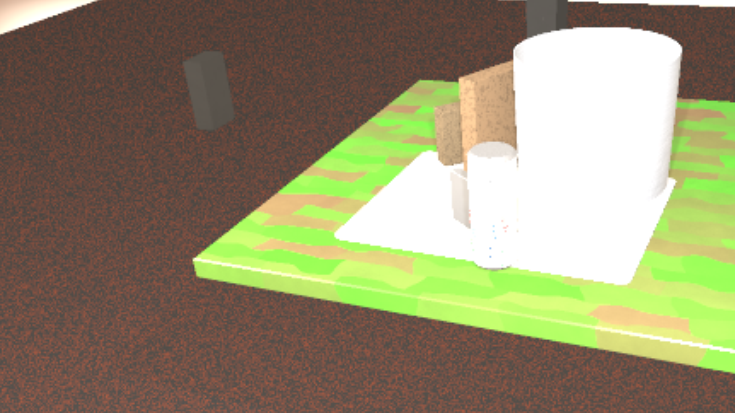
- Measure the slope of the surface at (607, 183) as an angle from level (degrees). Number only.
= 88
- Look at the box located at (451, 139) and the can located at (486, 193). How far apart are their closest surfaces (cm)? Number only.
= 24.7
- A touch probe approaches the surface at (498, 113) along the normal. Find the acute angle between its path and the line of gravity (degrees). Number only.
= 90
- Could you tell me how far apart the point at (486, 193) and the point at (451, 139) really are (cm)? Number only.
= 30.5
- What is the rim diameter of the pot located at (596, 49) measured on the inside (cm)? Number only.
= 20.0
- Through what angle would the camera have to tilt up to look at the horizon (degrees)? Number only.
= 26
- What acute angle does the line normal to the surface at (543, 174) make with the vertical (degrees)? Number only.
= 88
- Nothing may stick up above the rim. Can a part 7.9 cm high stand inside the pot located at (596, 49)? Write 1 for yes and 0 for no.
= 1
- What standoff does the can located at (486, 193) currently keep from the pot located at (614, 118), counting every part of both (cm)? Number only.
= 11.8
